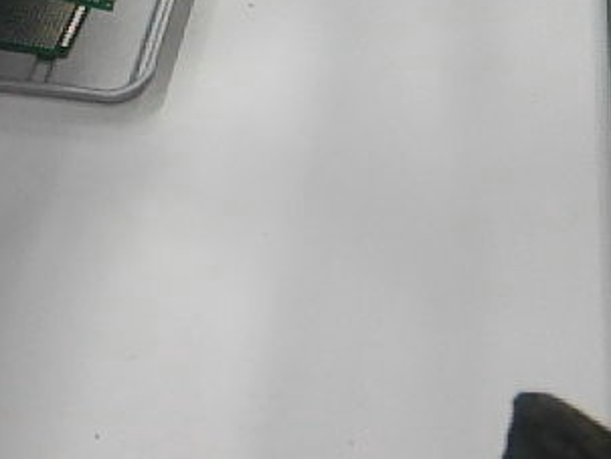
Query: Which is farther away in this picture, the tray located at <152, 39> or the spot at <454, 425>?
Result: tray located at <152, 39>
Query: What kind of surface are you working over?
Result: A plain white or light grey surface
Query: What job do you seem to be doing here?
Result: I seem to be handling green circuit boards or memory modules kept in a tray, though I can't tell which step I'm on.
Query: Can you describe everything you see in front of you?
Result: A mostly empty, pale surface fills the view, with a few tiny dark specks on it. In the top left corner is part of a grey tray with rounded corners, holding green circuit boards. A dark shape, probably part of my gripper, pokes in at the bottom right.
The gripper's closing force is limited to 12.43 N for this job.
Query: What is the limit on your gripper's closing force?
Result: 12.43 N
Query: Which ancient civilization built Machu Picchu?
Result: Machu Picchu was built by the Inca in the 15th century.
